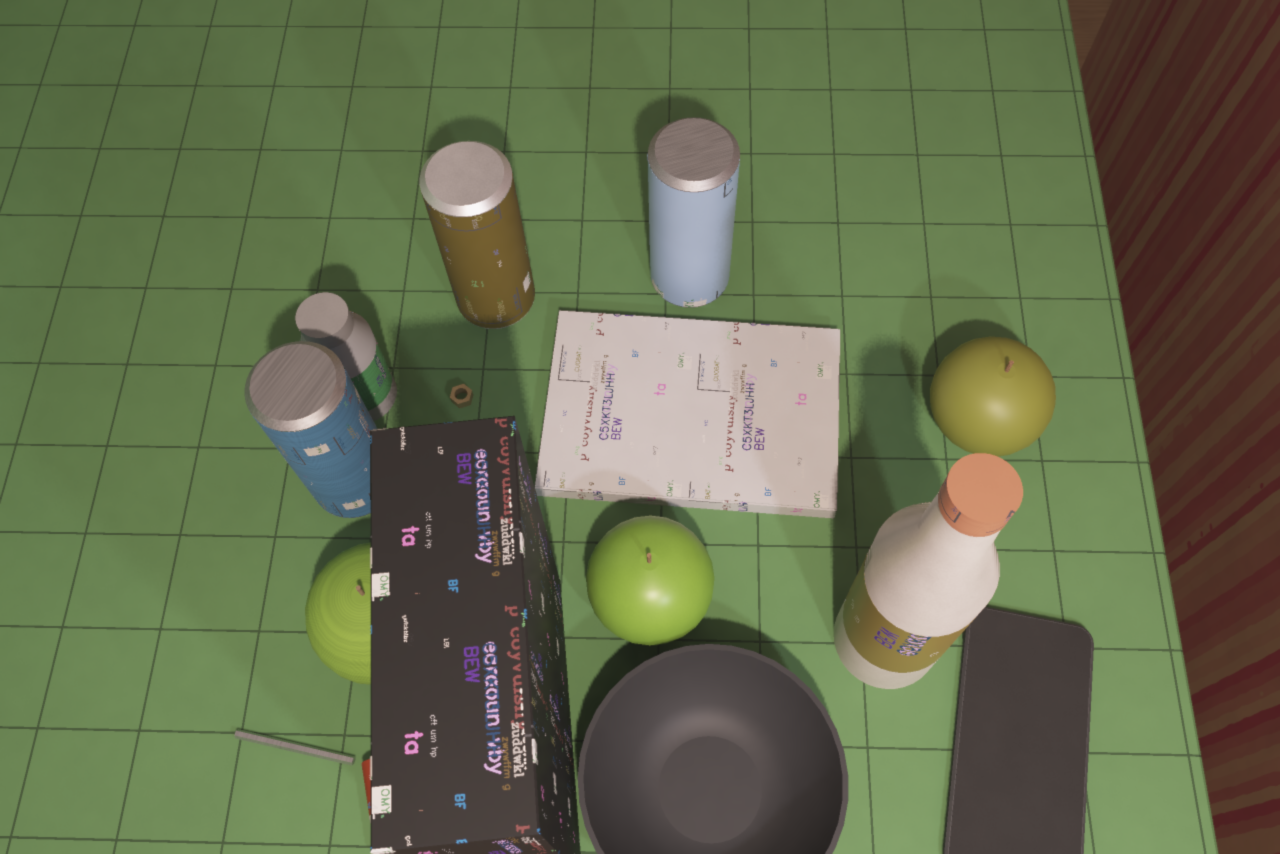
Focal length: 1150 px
Input: Checking: how far is the surface at (705, 607) from my camera right now?
Output: From the viewpoint of this photo, the surface at (705, 607) is 636 millimeters away.
Input: From this vantage point, how far off is the box at (465, 649)?
Output: The picture puts the box at (465, 649) at a depth of 436 millimeters.
Input: need distance the box at (465, 649) to the bowl at (712, 760)
Output: A string stretched from the box at (465, 649) to the bowl at (712, 760) would measure 248 millimeters.
Input: How far do you reckon the bottle at (351, 347) is from the surface at (588, 389)?
Output: The vector from the bottle at (351, 347) to the surface at (588, 389) has a length of 149 millimeters.
Input: what depth is the bottle at (351, 347) at
Output: In this image, the depth of the bottle at (351, 347) is roughly 666 millimeters.
Input: Of the two, the bowl at (712, 760) and the surface at (1130, 243), which is closest to the camera?
Output: Between the bowl at (712, 760) and the surface at (1130, 243), the one that comes first in depth is the bowl at (712, 760).
